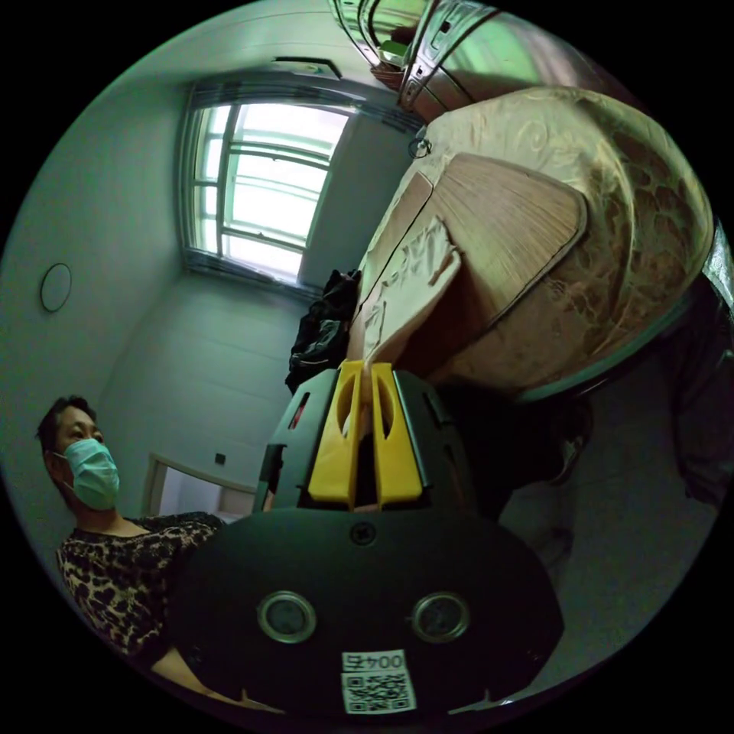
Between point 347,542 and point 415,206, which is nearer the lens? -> point 347,542
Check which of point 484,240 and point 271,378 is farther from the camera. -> point 271,378
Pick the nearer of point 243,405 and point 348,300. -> point 348,300
